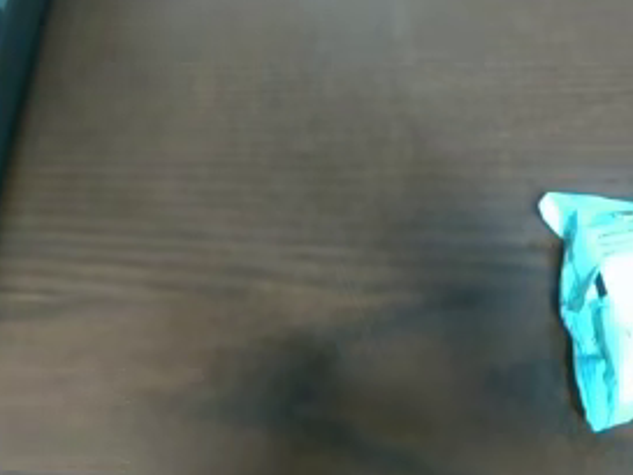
**Question:** Does the spot at pixel <631, 15> sit beyond the 46 centimeters mark from the camera? Answer in JSON.
**Answer:** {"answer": false}

**Question:** Please compare the spot at pixel <84, 17> and the spot at pixel <223, 378> and say which is nearer to the camera. Answer in JSON.
**Answer:** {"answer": "spot at pixel <223, 378>"}

**Question:** Can you tell me which is farther away, the spot at pixel <437, 17> or the spot at pixel <469, 450>? Answer in JSON.
**Answer:** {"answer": "spot at pixel <437, 17>"}

